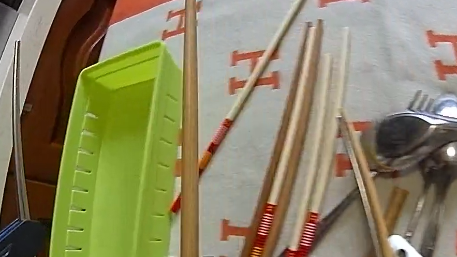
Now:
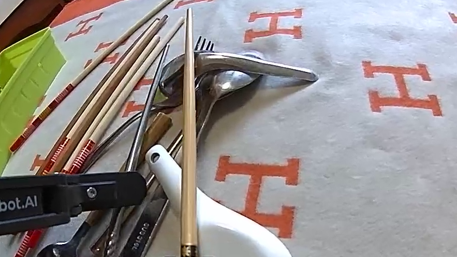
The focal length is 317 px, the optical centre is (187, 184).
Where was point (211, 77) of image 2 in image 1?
[443, 149]
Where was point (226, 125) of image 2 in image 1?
[455, 195]
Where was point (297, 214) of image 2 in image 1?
out of view
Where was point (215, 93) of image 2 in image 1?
[446, 164]
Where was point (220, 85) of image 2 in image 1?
[451, 156]
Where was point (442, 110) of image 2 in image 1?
out of view
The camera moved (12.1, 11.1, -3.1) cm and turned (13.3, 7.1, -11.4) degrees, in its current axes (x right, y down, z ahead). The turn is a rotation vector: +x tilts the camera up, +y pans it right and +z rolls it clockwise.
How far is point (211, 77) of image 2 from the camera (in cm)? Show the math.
Match in image 1: (443, 149)
Lens distortion: too large to triangulate
Depth by eye ≈ 19.3 cm
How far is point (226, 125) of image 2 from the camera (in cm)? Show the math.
Match in image 1: (455, 195)
Lens distortion: too large to triangulate
Depth by eye ≈ 19.0 cm
